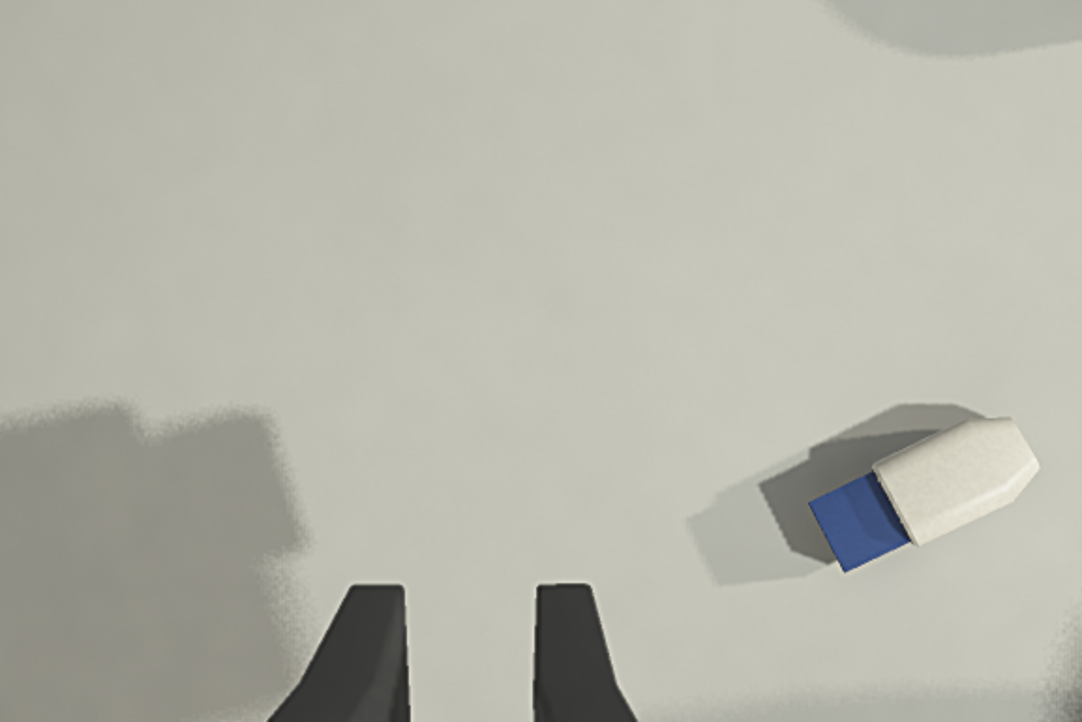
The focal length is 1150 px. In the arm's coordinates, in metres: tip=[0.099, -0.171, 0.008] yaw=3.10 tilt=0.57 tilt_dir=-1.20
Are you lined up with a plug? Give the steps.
Plug: pixel (927, 490)
Spot straight below the gripper: (602, 629)
Offset right in the image: about 0.052 m
Offset up in the image: about 0.021 m
Image right, in the arm's axes = (cos(yaw), sin(yaw)) = (cos(3.10), sin(3.10)) = (-0.999, 0.042)
Image up, in the arm's axes = (-sin(yaw), cos(yaw)) = (-0.042, -0.999)
Move = offset right * image right + offset up * image up = 0.052 * (-0.999, 0.042) + 0.021 * (-0.042, -0.999) = (-0.053, -0.019) m
New position = tip + move = (0.099, -0.171) + (-0.053, -0.019) = (0.046, -0.190) m
Length of the move = sqrt((-0.053)^2 + (-0.019)^2) = 0.056 m
Lined up (within 0.02 m)? 0.056 >= 0.02, so no
